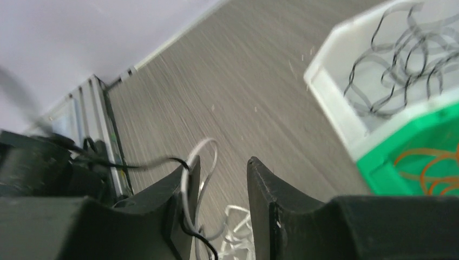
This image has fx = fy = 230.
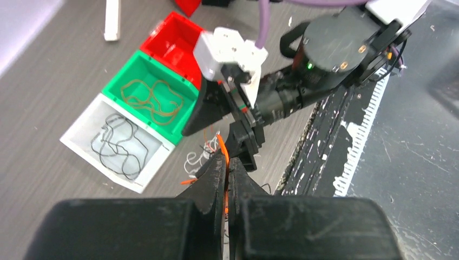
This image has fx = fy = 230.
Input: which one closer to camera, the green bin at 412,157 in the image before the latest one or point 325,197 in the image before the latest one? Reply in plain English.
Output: Of point 325,197 in the image before the latest one and the green bin at 412,157 in the image before the latest one, the one nearer the lens is the green bin at 412,157 in the image before the latest one.
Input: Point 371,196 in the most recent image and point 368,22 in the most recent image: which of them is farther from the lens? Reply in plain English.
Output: From the camera's viewpoint, the farther of point 371,196 in the most recent image and point 368,22 in the most recent image is point 371,196 in the most recent image.
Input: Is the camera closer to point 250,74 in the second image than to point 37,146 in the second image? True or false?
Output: True
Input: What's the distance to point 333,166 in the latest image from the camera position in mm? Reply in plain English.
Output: The estimated depth of point 333,166 in the latest image from the camera is 523 mm.
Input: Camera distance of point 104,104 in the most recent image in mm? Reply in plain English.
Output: In camera coordinates, point 104,104 in the most recent image has a depth of 481 mm.
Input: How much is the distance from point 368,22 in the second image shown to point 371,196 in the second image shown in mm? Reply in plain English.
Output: The segment joining point 368,22 in the second image shown and point 371,196 in the second image shown has a length of 433 mm.
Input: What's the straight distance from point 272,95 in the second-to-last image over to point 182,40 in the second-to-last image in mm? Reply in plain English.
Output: The Euclidean distance from point 272,95 in the second-to-last image to point 182,40 in the second-to-last image measures 258 mm.
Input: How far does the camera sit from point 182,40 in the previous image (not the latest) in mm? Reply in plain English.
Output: From the lens, point 182,40 in the previous image (not the latest) is about 479 mm away.
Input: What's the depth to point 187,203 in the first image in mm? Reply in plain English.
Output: Measured from the camera, point 187,203 in the first image is 98 mm away.
